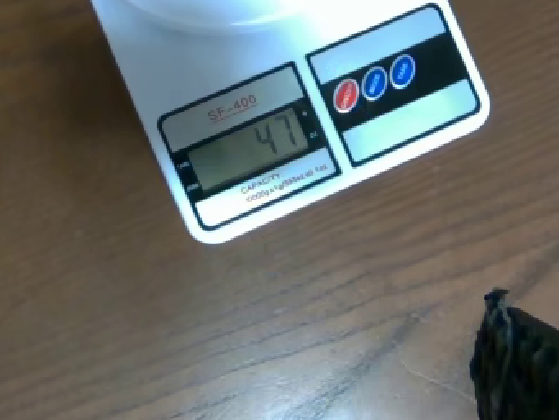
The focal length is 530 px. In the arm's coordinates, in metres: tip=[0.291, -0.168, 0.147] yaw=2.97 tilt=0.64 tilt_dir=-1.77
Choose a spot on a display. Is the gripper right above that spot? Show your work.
Display: at (256, 146)
Spot straight below the gripper: (218, 283)
Offset right in the image ≈ 0.017 m
Offset up in the image ≈ 0.062 m
Image right, in the arm's axes = (cos(yaw), sin(yaw)) = (cos(2.97), sin(2.97)) = (-0.985, 0.171)
Image up, in the arm's axes = (-sin(yaw), cos(yaw)) = (-0.171, -0.985)
Move = offset right × image right + offset up × image up = 0.017 × (-0.985, 0.171) + 0.062 × (-0.171, -0.985) = (-0.027, -0.058) m
New position = tip + move = (0.291, -0.168) + (-0.027, -0.058) = (0.264, -0.226) m
Distance to move = √((-0.027)² + (-0.058)²) = 0.064 m
Lined up (within 0.02 m)? 0.064 ≥ 0.02, so no
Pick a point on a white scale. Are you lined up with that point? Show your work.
White scale: at (304, 76)
Spot straight below the gripper: (218, 283)
Offset right in the image ≈ 0.039 m
Offset up in the image ≈ 0.094 m
Image right, in the arm's axes = (cos(yaw), sin(yaw)) = (cos(2.97), sin(2.97)) = (-0.985, 0.171)
Image up, in the arm's axes = (-sin(yaw), cos(yaw)) = (-0.171, -0.985)
Move = offset right × image right + offset up × image up = 0.039 × (-0.985, 0.171) + 0.094 × (-0.171, -0.985) = (-0.054, -0.086) m
New position = tip + move = (0.291, -0.168) + (-0.054, -0.086) = (0.237, -0.254) m
Distance to move = √((-0.054)² + (-0.086)²) = 0.102 m
Lined up (within 0.02 m)? 0.102 ≥ 0.02, so no
